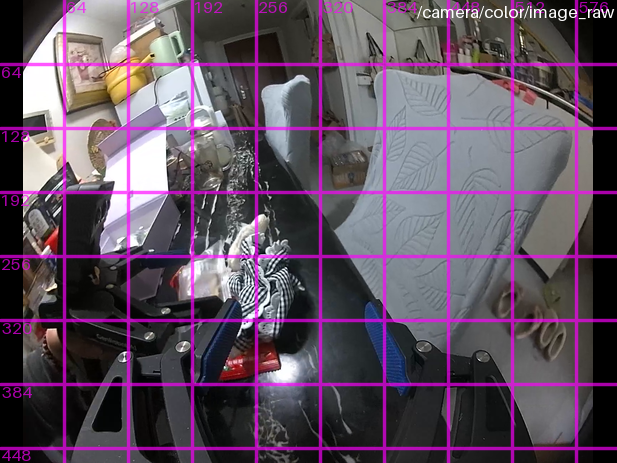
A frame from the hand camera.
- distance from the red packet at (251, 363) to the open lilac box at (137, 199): 433 millimeters
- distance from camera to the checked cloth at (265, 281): 175 millimeters
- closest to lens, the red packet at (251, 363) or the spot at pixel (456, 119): the red packet at (251, 363)
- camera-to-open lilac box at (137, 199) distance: 377 millimeters
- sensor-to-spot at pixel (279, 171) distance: 463 millimeters
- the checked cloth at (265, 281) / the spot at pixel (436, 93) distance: 452 millimeters
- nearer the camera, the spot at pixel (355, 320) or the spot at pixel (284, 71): the spot at pixel (355, 320)
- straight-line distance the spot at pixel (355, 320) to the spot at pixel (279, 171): 371 millimeters
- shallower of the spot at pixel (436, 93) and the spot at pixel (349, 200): the spot at pixel (436, 93)
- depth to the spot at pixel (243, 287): 182 millimeters
